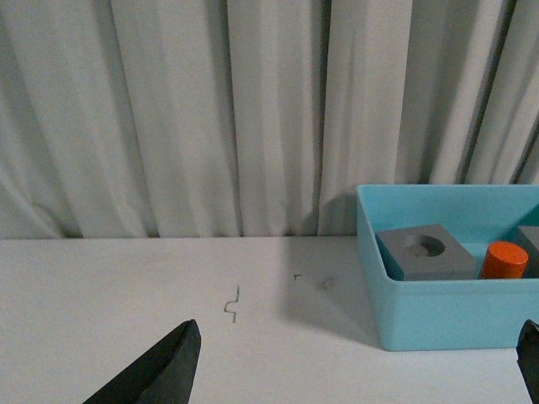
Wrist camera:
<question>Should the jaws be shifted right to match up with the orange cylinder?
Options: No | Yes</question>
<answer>Yes</answer>
